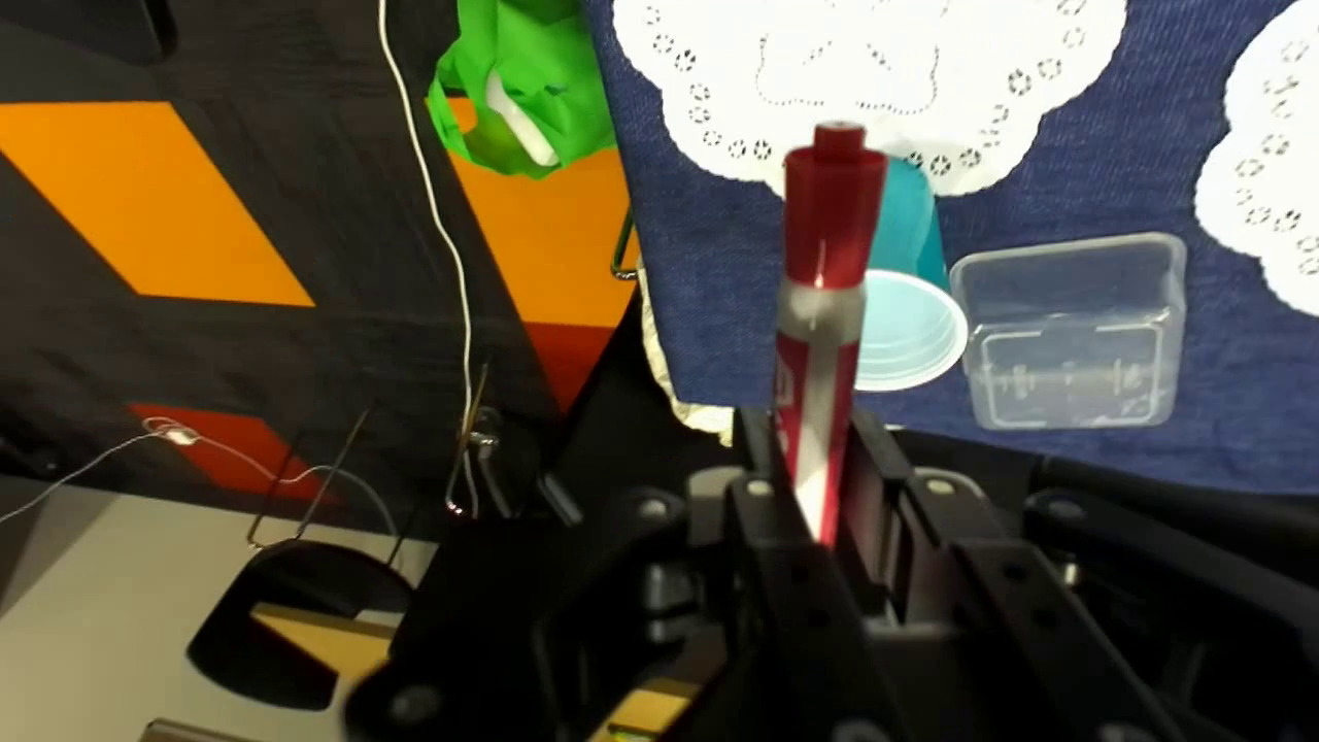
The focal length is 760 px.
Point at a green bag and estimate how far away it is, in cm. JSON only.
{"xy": [523, 39], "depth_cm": 97.8}
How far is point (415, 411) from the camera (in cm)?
227.7
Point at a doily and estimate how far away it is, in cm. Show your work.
Location: (941, 70)
Edges: (663, 97), (1073, 97)
Size in pixels = 1073 − 663 = 410 px
Physical size ≈ 21.7 cm
Depth = focal length × physical size / size in pixels = 760 × 21.7 / 410 = 40.2 cm
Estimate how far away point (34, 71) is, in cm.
156.3
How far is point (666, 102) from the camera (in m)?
0.445
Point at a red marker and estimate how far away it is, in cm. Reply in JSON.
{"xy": [836, 168], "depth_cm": 12.2}
